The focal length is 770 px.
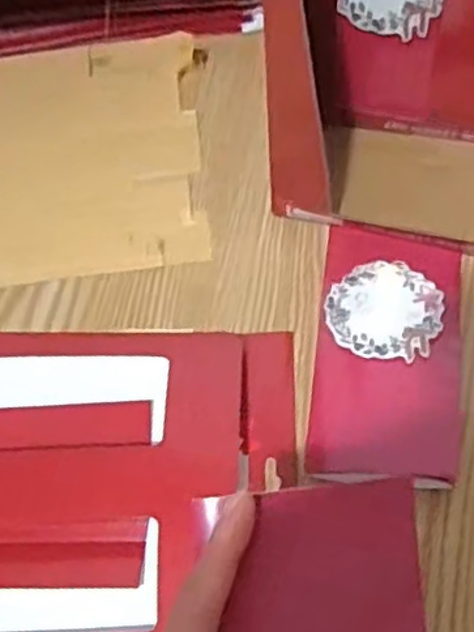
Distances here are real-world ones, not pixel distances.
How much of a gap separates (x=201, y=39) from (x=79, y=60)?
0.276ft

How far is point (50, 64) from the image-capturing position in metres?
0.572

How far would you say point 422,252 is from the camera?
467mm

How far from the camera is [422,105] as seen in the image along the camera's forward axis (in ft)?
1.617

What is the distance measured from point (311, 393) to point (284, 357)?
0.101ft

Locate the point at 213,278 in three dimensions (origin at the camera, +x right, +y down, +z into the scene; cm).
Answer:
(-1.2, -2.0, 48.5)

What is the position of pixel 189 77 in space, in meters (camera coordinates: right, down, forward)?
(-0.027, -0.156, 0.559)

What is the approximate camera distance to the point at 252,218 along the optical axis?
19.82 inches

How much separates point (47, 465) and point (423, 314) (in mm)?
228

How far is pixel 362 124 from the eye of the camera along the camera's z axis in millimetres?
515

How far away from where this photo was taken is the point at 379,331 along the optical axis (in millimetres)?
439

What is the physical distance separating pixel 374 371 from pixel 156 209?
0.177 metres

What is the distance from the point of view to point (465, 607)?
368 millimetres

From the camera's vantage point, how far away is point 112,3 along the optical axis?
0.558m

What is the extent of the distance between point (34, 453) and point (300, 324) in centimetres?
16.7

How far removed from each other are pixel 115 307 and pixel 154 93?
16.3 cm

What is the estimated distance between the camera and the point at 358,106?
0.504 m

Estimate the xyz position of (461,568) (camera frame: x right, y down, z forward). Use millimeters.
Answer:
(118, 133, 378)
